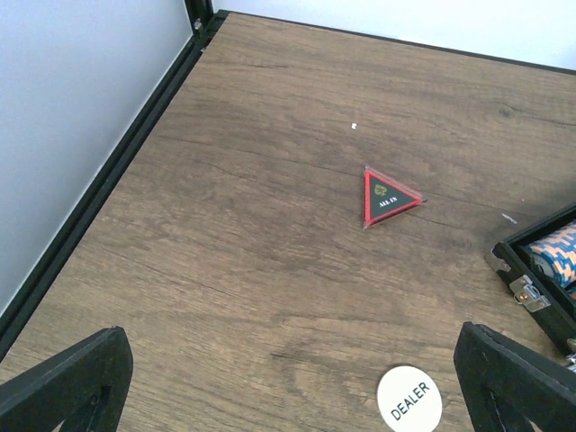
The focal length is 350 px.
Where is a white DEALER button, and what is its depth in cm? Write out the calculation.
Position in the image: (409, 396)
Edges: (377, 398), (440, 398)
Apparent size = 440 - 377 = 63 px
Actual size: about 4.7 cm
Distance = focal length * actual size / apparent size = 350 * 4.7 / 63 = 26.1 cm
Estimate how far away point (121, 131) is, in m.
0.452
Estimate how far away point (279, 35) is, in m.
0.474
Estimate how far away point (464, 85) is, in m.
0.424
